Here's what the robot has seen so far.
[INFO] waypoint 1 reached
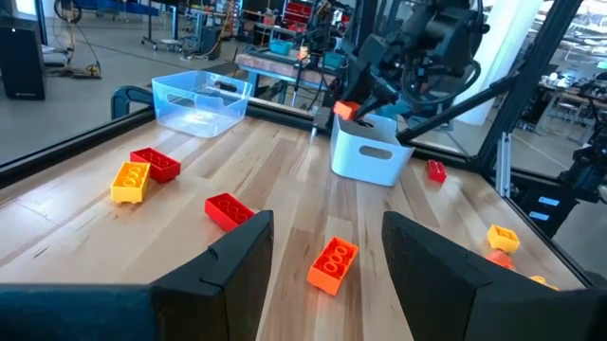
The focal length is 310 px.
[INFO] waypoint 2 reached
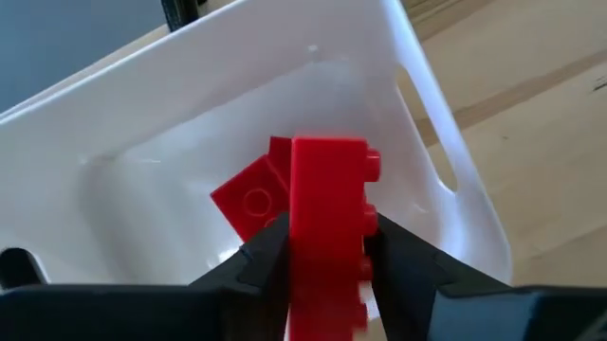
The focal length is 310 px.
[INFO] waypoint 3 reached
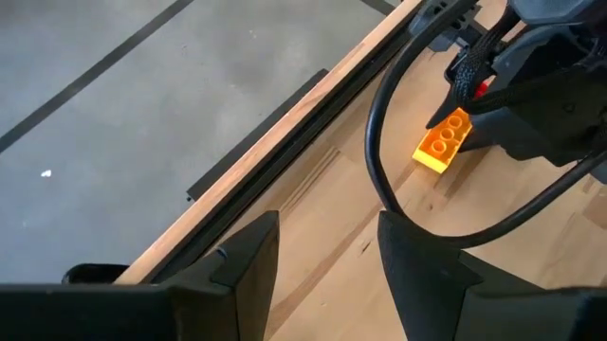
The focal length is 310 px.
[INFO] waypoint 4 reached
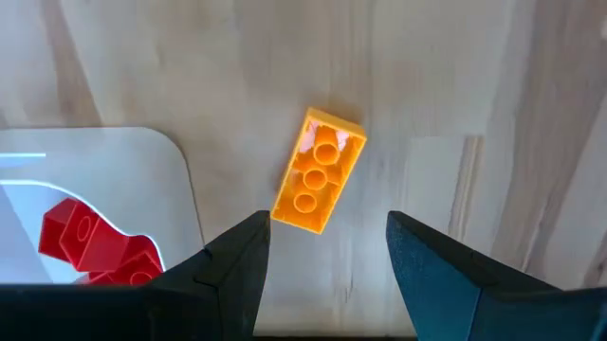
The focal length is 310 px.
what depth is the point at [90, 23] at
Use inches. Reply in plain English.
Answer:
It's about 6.0 inches away.
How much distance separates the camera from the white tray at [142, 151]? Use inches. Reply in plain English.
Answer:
Depth: 6.2 inches.
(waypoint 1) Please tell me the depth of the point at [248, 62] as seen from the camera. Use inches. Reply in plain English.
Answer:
About 67.8 inches.
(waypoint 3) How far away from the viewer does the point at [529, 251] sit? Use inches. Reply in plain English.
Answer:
Close to 10.4 inches.
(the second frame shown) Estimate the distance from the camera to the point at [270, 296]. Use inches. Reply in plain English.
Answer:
Approximately 2.4 inches.
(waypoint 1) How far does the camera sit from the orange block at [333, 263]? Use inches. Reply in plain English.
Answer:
That's 12.3 inches.
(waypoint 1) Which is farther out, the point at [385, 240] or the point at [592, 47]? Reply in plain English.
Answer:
The point at [592, 47] is further.
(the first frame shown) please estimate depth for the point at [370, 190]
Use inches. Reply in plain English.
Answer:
Somewhere near 20.7 inches.
